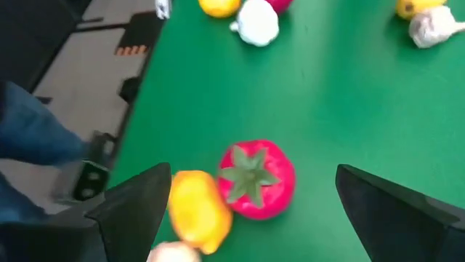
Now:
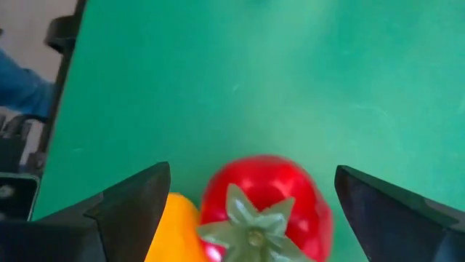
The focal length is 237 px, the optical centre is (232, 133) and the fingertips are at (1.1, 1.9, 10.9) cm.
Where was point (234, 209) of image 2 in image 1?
[235, 158]
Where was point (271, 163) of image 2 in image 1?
[257, 141]
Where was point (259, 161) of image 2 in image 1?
[251, 141]
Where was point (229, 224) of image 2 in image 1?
[232, 168]
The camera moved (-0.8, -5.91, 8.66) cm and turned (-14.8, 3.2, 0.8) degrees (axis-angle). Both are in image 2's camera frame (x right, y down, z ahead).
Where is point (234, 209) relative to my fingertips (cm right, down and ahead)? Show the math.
Match in image 1: (235, 158)
Lens distortion: small
Without the rotation = (235, 158) rotated by (14.8, -3.2, -0.8) degrees = (222, 96)
Parallax in y = 96 - 209 = -113 px
Pixels from centre = 96 - 133 = -37 px
Depth = (focal length · move down - pixels from centre · move ahead) / parallax = (237 · (-5.91) - (-37) · 8.66) / (-113) = (-1400.67 - (-320.42)) / (-113) = -1080.25 / (-113) = 9.6 cm
Right of the camera = (x - centre x) · depth / focal length = (234 - 232) · 9.6 / 237 = 0.1 cm
Down from the camera = (y - centre y) · depth / focal length = (209 - 133) · 9.6 / 237 = 3.1 cm
From the fingertips = (right, down, depth) - fingertips = (0.1, 3.1, 9.6) - (1.1, 1.9, 10.9) = (-1.0, 1.2, -1.3) cm
Between the fingers? yes
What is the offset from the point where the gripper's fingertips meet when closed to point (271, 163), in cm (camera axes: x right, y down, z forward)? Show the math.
Match in image 1: (257, 141)
Lens distortion: small
Without the rotation = (257, 141) rotated by (14.8, -3.2, -0.8) degrees = (244, 79)
Parallax in y = 79 - 163 = -84 px
Pixels from centre = 79 - 133 = -54 px
Depth = (focal length · move down - pixels from centre · move ahead) / parallax = (237 · (-5.91) - (-54) · 8.66) / (-84) = (-1400.67 - (-467.64)) / (-84) = -933.03 / (-84) = 11.1 cm
Right of the camera = (x - centre x) · depth / focal length = (271 - 232) · 11.1 / 237 = 1.8 cm
Down from the camera = (y - centre y) · depth / focal length = (163 - 133) · 11.1 / 237 = 1.4 cm
From the fingertips = (right, down, depth) - fingertips = (1.8, 1.4, 11.1) - (1.1, 1.9, 10.9) = (0.7, -0.5, 0.2) cm
Between the fingers? yes
